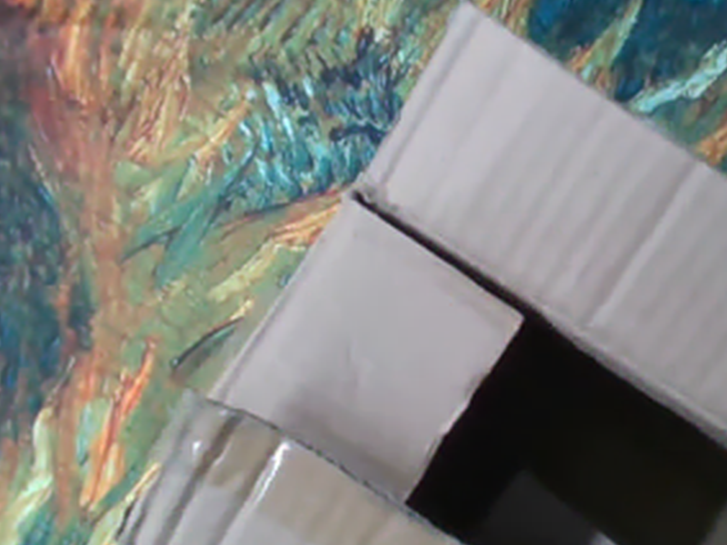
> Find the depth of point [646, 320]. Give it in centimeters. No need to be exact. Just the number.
28
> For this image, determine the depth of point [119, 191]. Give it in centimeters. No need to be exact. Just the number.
46
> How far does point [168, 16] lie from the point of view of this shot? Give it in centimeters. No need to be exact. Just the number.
46
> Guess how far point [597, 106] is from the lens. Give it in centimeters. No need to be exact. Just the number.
27
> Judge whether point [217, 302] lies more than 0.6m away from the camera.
no
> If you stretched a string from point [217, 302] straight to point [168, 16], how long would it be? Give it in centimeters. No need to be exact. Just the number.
11
